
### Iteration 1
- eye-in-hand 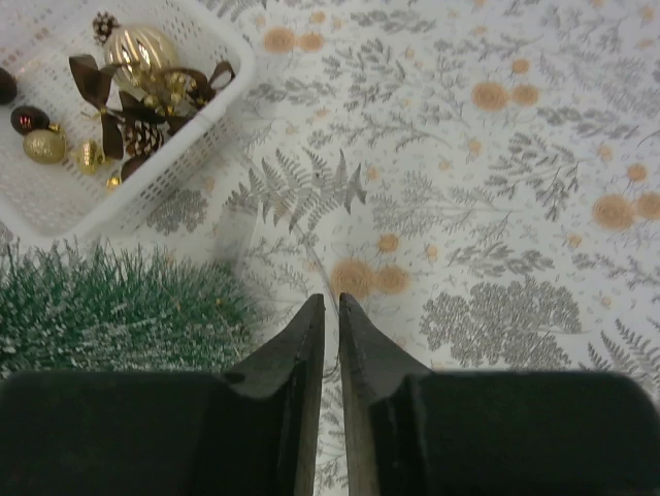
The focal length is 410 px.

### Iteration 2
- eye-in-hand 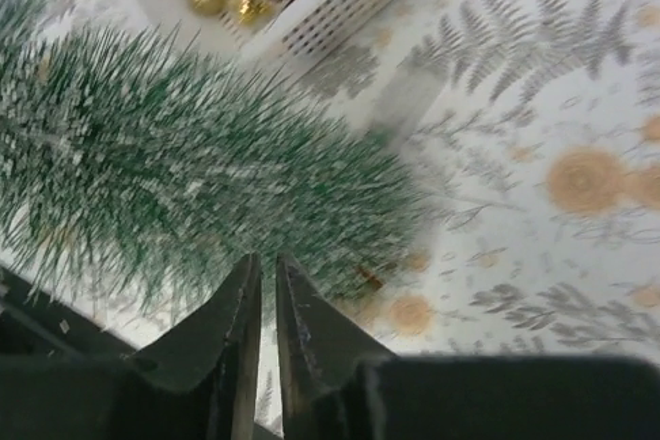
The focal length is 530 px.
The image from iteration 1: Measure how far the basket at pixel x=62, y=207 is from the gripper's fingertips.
44.5 cm
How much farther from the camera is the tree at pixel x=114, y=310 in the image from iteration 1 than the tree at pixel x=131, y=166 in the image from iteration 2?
4.0 cm
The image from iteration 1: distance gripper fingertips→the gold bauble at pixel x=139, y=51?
40.2 cm
